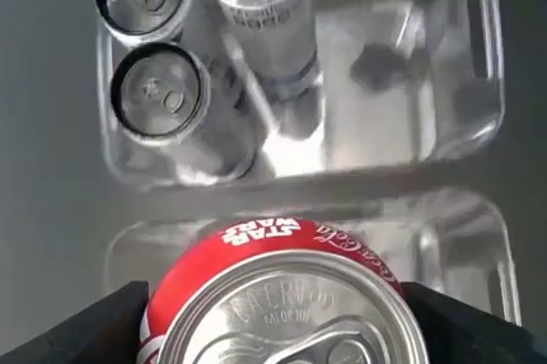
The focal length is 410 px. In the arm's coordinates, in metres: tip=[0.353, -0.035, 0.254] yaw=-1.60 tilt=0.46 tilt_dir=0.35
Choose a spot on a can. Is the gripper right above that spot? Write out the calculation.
Can: pixel (283, 359)
Where the gripper would land: (283, 301)
Offset right in the picture ≈ 0.003 m
Offset up in the picture ≈ -0.008 m
Picture right, in the arm's axes = (cos(yaw), sin(yaw)) = (cos(-1.60), sin(-1.60)) = (-0.029, -1.000)
Picture up, in the arm's axes = (-sin(yaw), cos(yaw)) = (1.000, -0.029)
Move = offset right × picture right + offset up × picture up = 0.003 × (-0.029, -1.000) + (-0.008) × (1.000, -0.029) = (-0.008, -0.003) m
New position = tip + move = (0.353, -0.035) + (-0.008, -0.003) = (0.345, -0.038) m
Distance to move = √((-0.008)² + (-0.003)²) = 0.009 m
Lined up (within 0.02 m)? 0.009 < 0.02, so yes
